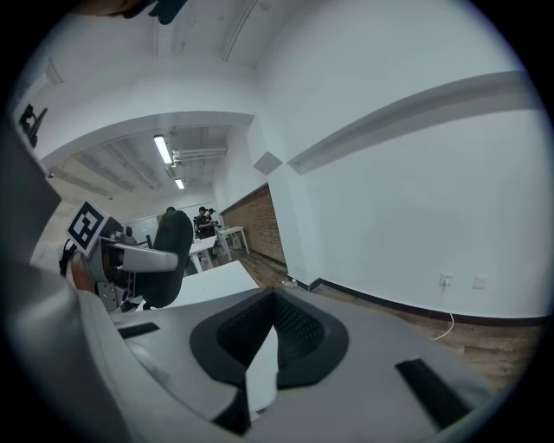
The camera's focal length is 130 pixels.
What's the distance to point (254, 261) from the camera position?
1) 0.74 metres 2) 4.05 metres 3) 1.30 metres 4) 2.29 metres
4
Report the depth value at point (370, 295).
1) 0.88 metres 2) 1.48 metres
1
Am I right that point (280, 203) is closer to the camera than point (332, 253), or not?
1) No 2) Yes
1
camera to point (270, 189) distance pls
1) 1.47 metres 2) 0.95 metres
1
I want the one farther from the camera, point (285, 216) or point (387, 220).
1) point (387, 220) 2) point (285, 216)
2
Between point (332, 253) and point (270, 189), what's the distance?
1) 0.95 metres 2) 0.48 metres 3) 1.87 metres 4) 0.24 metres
1
